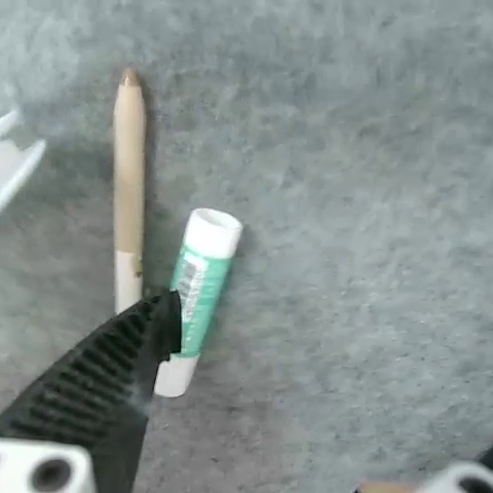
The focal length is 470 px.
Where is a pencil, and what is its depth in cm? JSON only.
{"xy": [129, 175], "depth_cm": 17.8}
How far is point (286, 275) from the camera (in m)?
0.19
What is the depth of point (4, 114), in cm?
18.0
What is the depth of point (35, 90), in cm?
17.5
